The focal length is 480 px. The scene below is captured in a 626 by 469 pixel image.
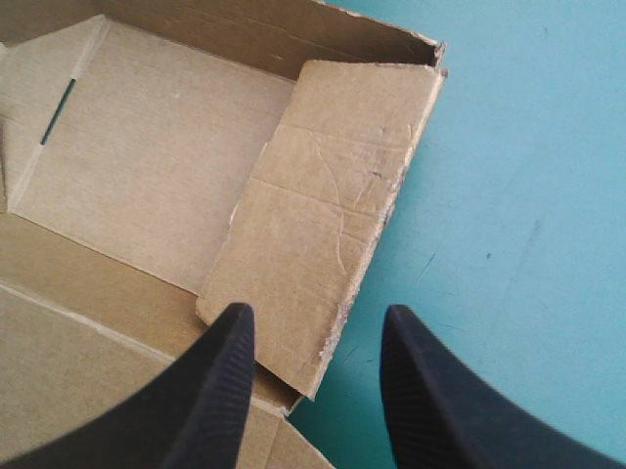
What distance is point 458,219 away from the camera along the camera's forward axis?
0.33m

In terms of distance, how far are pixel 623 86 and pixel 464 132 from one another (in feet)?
0.36

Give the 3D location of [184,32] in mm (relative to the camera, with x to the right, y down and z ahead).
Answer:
(-95, -134, 362)

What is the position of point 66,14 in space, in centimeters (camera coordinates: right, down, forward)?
(-19.4, -15.6, 38.4)

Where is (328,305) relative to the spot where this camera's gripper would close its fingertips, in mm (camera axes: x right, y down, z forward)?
(6, 10, 93)

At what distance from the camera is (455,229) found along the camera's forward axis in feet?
1.09

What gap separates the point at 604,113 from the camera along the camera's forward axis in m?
0.33

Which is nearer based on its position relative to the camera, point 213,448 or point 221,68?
point 213,448

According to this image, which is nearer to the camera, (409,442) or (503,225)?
(409,442)

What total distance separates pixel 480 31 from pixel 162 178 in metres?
0.26

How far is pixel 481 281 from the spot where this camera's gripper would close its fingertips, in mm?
231

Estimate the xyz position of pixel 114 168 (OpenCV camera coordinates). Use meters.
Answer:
(-0.151, -0.033, 0.372)

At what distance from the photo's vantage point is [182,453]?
6.2 cm

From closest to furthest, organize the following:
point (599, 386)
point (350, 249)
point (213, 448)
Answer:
point (213, 448) < point (350, 249) < point (599, 386)

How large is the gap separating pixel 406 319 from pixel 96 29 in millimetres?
386

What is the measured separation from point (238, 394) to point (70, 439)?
0.04m

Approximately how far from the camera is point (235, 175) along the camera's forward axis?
35.7 centimetres

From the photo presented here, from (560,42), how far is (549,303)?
7.17 inches

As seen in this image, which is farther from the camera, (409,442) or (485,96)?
(485,96)

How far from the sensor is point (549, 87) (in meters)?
0.34

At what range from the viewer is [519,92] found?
1.120 feet

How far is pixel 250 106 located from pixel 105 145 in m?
0.12

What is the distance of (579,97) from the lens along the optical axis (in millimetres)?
335

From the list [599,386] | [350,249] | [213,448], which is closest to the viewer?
[213,448]

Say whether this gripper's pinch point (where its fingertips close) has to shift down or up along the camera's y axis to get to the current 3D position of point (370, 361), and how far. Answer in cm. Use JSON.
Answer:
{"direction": "down", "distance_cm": 6.9}

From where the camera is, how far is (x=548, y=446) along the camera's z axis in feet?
0.21

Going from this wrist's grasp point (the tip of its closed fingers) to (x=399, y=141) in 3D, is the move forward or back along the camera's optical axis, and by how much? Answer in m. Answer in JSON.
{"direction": "forward", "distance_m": 0.098}
